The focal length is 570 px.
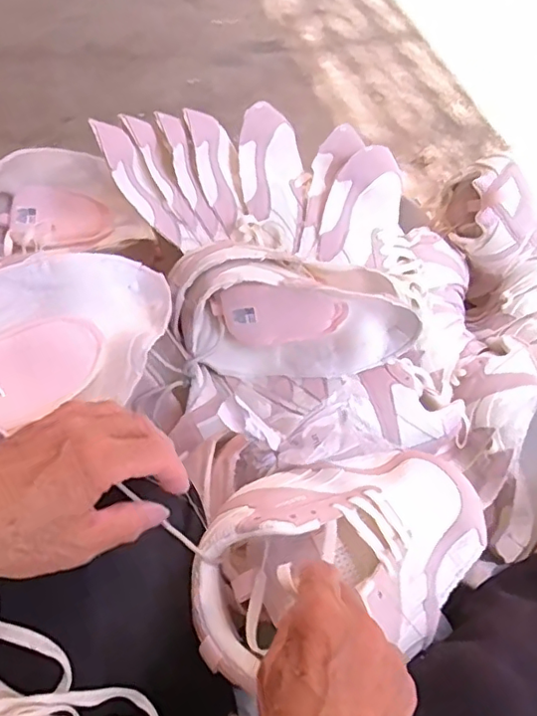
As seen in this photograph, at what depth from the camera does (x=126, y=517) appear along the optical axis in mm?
305

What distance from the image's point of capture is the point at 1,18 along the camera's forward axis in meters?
1.212

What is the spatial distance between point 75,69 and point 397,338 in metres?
0.902

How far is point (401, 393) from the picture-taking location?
0.587m

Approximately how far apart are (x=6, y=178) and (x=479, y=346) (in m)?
0.645

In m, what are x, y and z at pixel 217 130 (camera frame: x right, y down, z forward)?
(-0.054, -0.238, 0.597)

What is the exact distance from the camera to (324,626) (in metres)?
0.270

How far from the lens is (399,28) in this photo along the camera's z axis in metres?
1.402

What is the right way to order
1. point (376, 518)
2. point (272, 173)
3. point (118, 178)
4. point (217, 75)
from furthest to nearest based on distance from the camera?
point (217, 75), point (272, 173), point (118, 178), point (376, 518)

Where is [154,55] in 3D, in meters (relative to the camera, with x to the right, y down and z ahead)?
(-0.234, -0.622, 1.174)

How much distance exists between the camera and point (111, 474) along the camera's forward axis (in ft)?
0.945

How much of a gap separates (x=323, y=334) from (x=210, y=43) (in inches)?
36.97

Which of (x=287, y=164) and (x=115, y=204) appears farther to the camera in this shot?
(x=115, y=204)

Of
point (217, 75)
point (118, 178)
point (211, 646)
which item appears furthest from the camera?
point (217, 75)

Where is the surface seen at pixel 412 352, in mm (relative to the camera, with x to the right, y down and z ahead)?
(187, -7, 743)

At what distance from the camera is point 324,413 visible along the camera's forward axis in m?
0.446

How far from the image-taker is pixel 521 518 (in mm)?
775

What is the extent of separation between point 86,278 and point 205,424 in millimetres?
182

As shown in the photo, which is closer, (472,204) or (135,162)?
(135,162)

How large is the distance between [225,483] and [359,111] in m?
0.993

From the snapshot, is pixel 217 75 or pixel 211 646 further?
pixel 217 75

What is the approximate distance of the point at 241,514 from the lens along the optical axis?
1.266 ft

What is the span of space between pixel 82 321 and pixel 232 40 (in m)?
1.027
